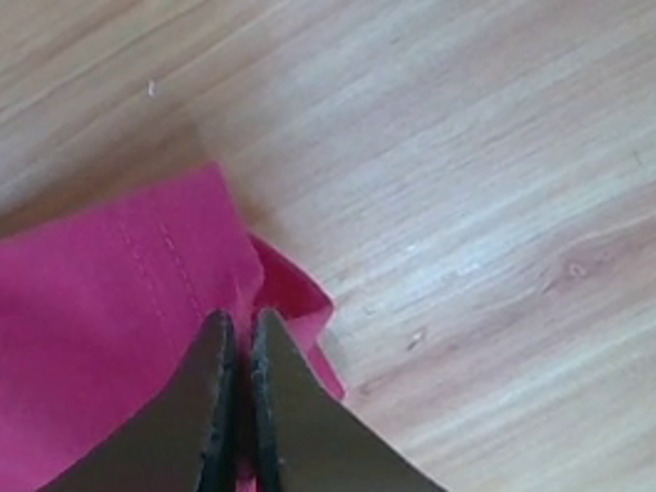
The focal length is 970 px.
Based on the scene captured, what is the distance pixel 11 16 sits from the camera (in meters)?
0.188

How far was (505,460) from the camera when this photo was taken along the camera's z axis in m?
0.227

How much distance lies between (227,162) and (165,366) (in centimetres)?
4.6

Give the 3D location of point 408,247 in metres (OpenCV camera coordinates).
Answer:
(0.017, 0.000, 0.210)

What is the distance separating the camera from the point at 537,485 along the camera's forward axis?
0.753 feet

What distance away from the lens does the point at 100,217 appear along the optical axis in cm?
19.7

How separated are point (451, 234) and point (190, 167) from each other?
0.058 meters

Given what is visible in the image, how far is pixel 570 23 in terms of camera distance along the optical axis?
20.2 cm

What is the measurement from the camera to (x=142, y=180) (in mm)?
200

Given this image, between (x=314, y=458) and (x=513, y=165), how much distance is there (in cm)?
12.9

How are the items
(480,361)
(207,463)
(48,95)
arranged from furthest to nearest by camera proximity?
(480,361), (48,95), (207,463)

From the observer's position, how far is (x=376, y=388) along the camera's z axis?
8.59 inches

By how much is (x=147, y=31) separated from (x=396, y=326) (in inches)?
3.27

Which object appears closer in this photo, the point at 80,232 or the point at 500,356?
the point at 80,232

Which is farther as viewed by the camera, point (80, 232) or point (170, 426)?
point (80, 232)

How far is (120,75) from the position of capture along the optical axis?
0.194 m

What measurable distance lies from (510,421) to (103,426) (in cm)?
9.2

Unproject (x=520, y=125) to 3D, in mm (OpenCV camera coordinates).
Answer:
(40, -26, 206)

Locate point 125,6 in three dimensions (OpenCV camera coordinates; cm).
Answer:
(-4.1, -4.8, 19.0)

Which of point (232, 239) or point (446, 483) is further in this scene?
point (446, 483)

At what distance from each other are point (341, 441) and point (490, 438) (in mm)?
135

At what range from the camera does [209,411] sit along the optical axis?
10.4cm

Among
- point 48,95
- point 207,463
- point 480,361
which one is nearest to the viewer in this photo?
point 207,463
